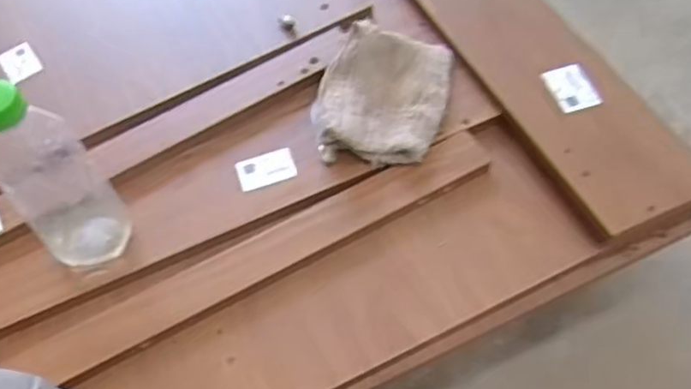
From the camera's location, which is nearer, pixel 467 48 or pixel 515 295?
pixel 515 295

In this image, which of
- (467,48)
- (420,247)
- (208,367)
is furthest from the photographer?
(467,48)

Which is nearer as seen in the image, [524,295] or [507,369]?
[524,295]

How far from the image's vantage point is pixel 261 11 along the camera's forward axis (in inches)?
31.39

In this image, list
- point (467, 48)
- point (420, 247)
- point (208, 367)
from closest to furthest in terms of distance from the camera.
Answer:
point (208, 367) < point (420, 247) < point (467, 48)

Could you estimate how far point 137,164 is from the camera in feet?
2.272

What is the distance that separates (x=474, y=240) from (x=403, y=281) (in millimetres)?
84

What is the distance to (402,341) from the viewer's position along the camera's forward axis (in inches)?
23.47

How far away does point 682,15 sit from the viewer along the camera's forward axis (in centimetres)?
104.9

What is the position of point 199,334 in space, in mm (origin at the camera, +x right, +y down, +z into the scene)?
(-142, 136, 613)

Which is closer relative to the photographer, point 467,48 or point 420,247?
point 420,247

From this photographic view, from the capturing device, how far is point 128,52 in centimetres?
78.6

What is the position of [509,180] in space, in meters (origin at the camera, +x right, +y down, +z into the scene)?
(0.170, -0.014, 0.680)

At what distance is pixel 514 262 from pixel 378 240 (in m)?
0.134

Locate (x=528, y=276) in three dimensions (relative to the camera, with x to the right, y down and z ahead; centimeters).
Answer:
(17.4, 7.8, 62.1)

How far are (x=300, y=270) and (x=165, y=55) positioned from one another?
0.332 m

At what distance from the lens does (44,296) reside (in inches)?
24.93

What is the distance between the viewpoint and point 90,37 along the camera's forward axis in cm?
79.4

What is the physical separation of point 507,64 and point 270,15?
0.288 m

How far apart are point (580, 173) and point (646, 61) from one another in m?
0.396

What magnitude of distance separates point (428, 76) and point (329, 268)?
0.248 m

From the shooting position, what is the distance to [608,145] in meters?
0.670

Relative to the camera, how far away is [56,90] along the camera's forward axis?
0.770m
